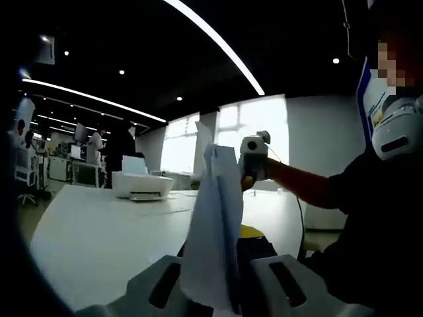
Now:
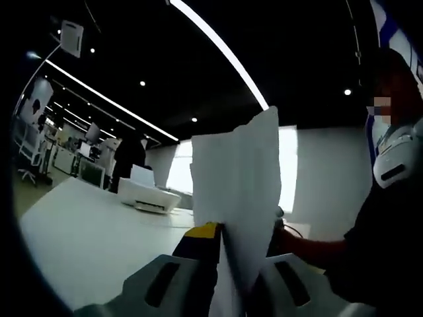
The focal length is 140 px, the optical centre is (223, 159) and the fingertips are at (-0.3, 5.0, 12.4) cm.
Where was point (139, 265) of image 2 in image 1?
[142, 260]
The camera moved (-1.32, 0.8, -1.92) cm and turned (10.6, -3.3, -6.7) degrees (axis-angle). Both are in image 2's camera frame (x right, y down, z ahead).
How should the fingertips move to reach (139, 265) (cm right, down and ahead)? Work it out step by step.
In image 1: (142, 260)
Lens distortion: too large to triangulate
Depth: about 19.0 cm
Right of the camera: about -17.7 cm
Down from the camera: about 22.5 cm
Offset = (right, down, depth) - fingertips = (-17.7, 22.5, 19.0) - (-0.3, 5.0, 12.4) = (-17.4, 17.5, 6.6) cm
Would closing now pinch that exact spot? no
